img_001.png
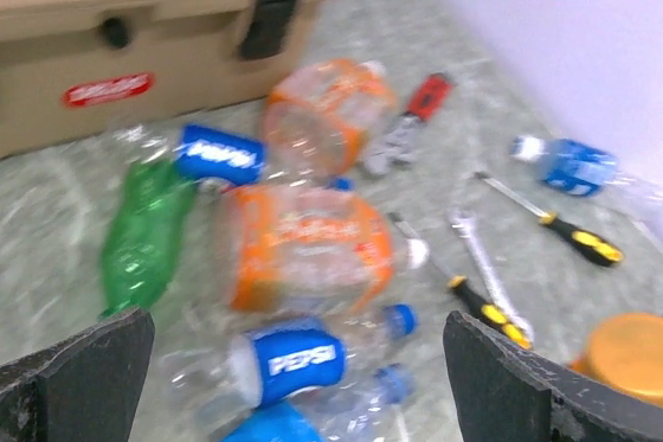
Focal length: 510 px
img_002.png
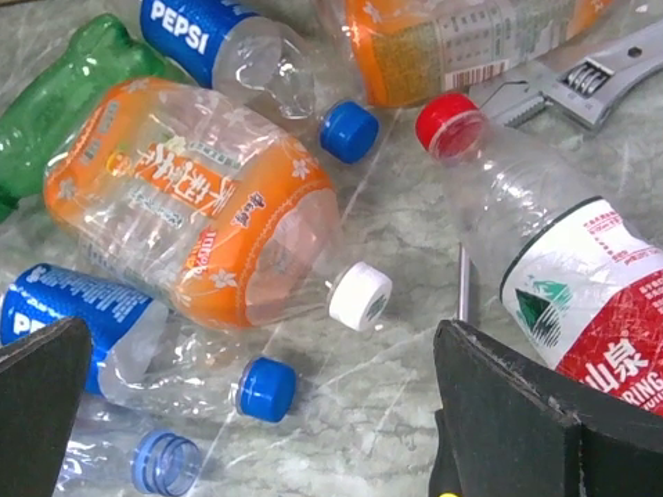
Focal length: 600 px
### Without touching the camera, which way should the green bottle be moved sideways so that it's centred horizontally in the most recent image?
right

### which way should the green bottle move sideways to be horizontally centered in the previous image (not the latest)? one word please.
right

